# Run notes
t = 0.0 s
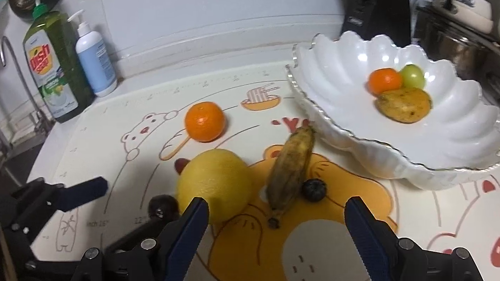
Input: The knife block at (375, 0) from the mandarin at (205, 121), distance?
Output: 36.4 cm
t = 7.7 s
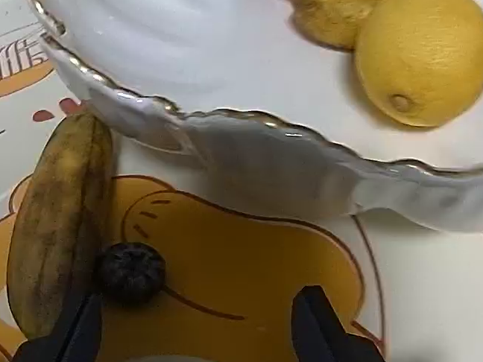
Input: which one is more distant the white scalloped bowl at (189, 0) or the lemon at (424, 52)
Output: The white scalloped bowl
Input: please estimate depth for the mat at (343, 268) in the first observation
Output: 13.8 cm
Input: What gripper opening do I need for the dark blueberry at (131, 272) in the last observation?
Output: 2.2 cm
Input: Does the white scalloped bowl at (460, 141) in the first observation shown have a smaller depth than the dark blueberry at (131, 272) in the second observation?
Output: No
